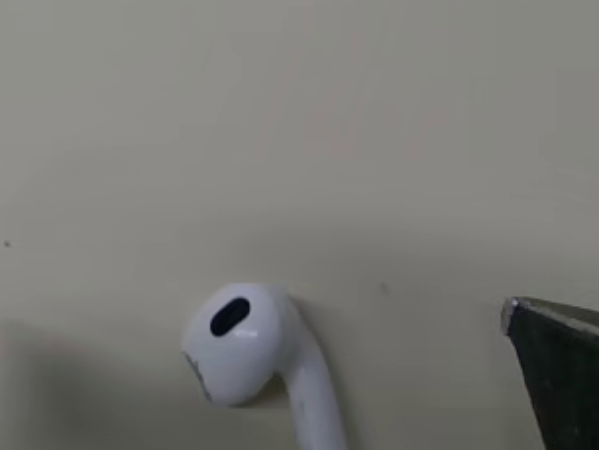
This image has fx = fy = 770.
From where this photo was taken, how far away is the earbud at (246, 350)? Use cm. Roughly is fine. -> 10 centimeters, roughly.
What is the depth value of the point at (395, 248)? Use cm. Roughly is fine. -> Looks like 12 centimeters.
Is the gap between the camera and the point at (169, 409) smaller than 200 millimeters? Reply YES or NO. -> YES.
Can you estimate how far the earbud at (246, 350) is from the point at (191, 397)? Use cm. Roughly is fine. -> Close to 1 centimeter.
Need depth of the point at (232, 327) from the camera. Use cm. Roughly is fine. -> Roughly 11 centimeters from the viewpoint.
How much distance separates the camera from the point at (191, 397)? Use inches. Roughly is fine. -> The camera is 4 inches from the point at (191, 397).
